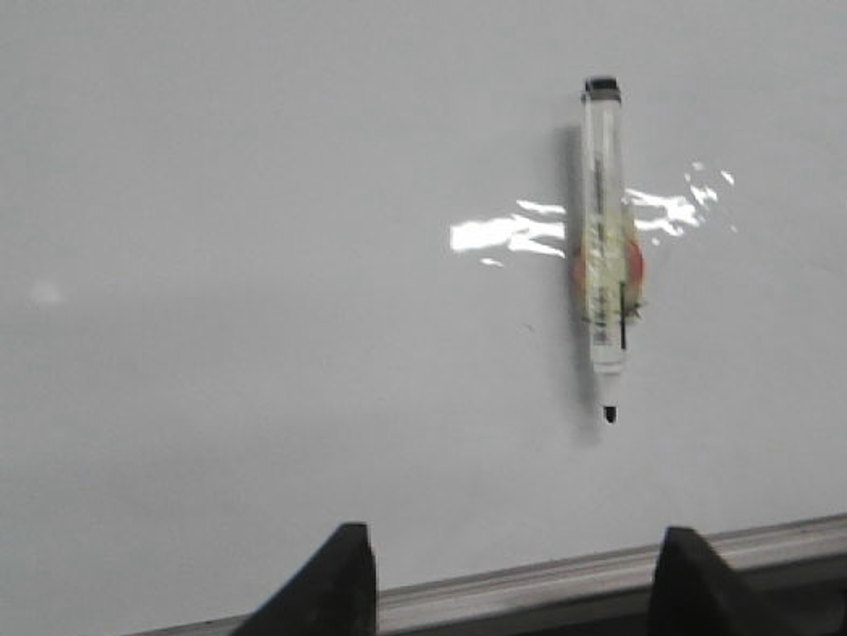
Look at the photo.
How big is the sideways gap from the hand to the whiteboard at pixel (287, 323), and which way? 8.8cm to the left
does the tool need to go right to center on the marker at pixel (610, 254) yes
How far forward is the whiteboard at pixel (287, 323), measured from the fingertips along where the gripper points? approx. 20.6cm
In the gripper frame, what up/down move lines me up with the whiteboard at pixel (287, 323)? 2.8cm down
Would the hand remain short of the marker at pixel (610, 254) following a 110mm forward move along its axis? yes
